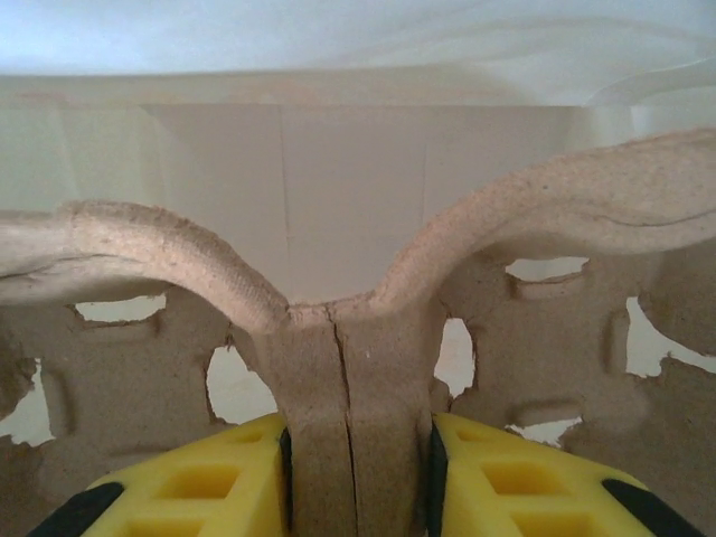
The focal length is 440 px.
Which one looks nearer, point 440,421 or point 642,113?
point 440,421

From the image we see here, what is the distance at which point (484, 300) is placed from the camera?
0.098 metres

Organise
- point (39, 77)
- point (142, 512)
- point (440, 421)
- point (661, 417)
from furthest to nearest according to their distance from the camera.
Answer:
1. point (39, 77)
2. point (661, 417)
3. point (440, 421)
4. point (142, 512)

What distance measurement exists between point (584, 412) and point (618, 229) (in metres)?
0.051

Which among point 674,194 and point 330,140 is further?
point 330,140

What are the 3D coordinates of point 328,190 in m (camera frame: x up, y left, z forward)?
(0.040, 0.012, 0.222)

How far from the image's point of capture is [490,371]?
4.10 inches

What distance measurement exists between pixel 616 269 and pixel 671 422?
0.040m

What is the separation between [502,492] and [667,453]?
2.31 inches

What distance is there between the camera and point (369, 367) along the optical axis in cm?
7.3

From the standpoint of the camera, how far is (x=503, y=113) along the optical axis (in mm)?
213

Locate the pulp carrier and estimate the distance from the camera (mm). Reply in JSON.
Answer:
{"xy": [337, 358], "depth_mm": 73}

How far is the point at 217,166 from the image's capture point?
222 millimetres

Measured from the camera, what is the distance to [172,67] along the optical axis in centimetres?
20.6

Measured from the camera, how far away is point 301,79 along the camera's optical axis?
0.209 meters

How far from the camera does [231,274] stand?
0.239ft

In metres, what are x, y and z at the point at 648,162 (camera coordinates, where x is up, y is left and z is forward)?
(0.017, -0.048, 0.070)

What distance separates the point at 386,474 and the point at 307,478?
0.043ft
